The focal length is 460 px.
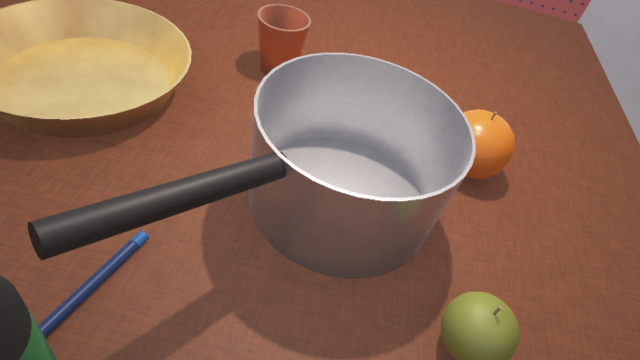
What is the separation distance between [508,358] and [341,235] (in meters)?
0.160

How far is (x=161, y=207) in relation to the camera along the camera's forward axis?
0.281 m

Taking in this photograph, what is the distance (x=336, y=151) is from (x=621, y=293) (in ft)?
1.094

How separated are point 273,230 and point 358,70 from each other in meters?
0.194

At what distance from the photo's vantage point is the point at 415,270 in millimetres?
439

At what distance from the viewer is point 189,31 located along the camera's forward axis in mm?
656

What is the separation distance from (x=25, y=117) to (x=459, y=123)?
0.408 m

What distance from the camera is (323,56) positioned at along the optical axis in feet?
1.516

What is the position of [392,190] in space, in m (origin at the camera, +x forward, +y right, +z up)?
(0.503, 0.081, -0.012)

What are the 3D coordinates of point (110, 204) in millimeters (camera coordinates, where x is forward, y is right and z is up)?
(264, -120, -14)

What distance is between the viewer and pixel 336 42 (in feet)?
2.331

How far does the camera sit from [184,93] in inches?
22.03

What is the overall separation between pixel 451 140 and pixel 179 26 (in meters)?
0.434

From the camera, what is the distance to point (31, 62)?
0.543 meters

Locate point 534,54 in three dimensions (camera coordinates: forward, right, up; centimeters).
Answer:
(80.4, 38.2, 22.3)

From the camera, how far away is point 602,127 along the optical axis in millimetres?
678

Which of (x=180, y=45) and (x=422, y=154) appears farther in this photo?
(x=180, y=45)

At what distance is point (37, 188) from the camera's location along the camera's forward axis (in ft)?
1.406

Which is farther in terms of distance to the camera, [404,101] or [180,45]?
[180,45]

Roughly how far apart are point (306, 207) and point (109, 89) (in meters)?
0.318
